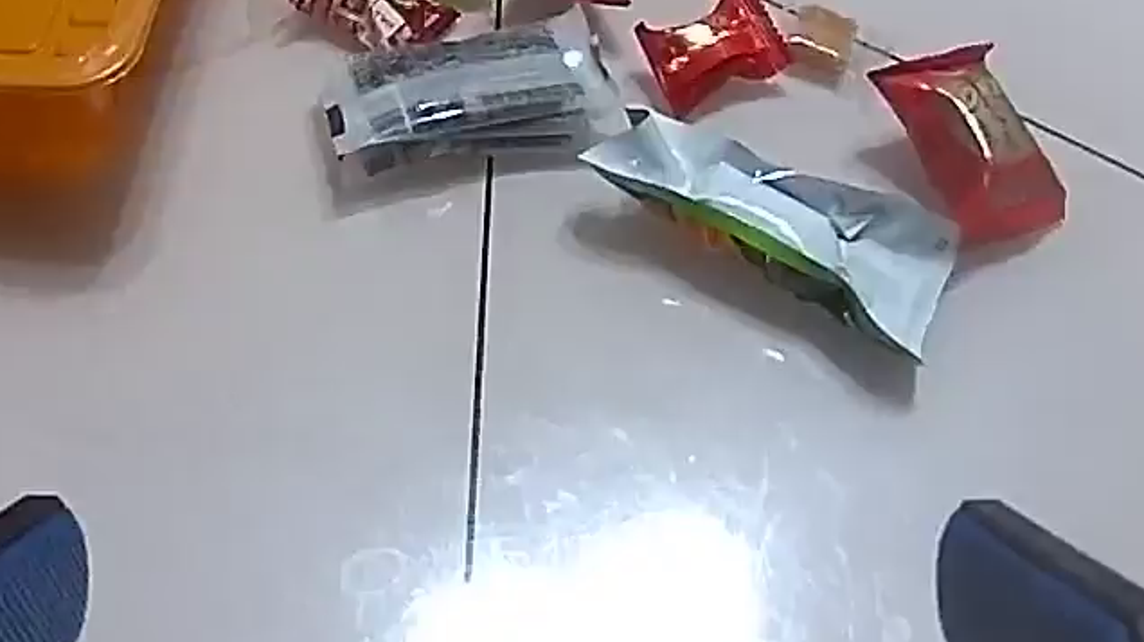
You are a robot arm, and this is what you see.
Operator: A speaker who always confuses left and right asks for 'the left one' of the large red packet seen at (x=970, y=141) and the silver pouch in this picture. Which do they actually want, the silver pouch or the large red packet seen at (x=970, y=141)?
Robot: The large red packet
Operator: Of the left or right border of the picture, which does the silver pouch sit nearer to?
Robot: Right
